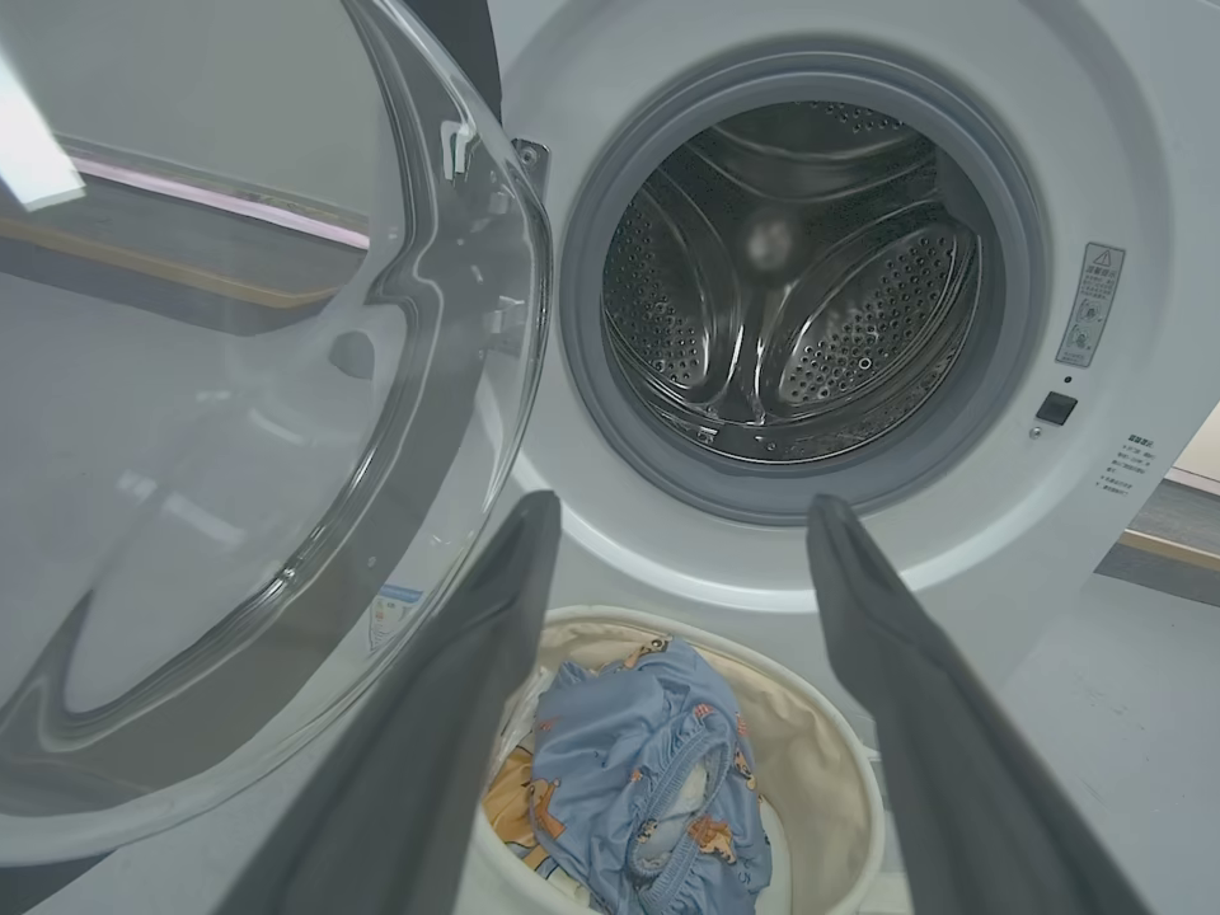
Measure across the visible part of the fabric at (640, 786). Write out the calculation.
Actual size ≈ 16.3 cm
Edges: (532, 808), (752, 765)
Size in the image = sqrt((752 - 532)^2 + (808 - 765)^2) = 224 px
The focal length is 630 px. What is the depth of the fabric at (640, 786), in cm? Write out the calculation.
Depth = focal length * actual size / size in the image = 630 * 16.3 / 224 = 45.8 cm
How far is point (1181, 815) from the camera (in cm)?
80.0
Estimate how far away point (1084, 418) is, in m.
0.470
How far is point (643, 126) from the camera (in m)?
0.395
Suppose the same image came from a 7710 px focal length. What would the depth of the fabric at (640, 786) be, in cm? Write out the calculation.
Depth = focal length * actual size / size in the image = 7710 * 16.3 / 224 = 561.0 cm
